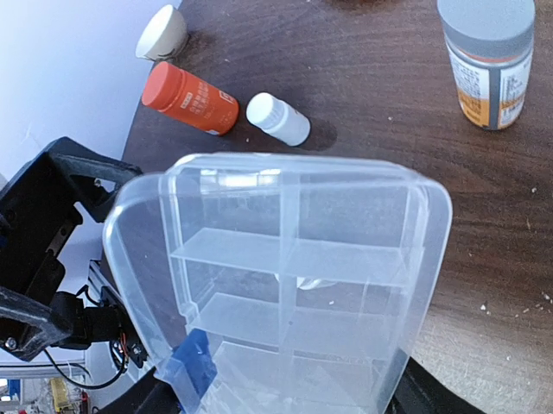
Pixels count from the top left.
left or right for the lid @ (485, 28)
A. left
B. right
B
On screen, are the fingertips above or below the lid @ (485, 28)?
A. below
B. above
A
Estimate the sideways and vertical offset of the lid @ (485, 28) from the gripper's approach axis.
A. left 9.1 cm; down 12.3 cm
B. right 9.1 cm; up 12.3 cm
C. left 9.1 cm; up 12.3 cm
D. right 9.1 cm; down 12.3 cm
B
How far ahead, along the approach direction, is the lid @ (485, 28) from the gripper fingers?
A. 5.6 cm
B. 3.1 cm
A
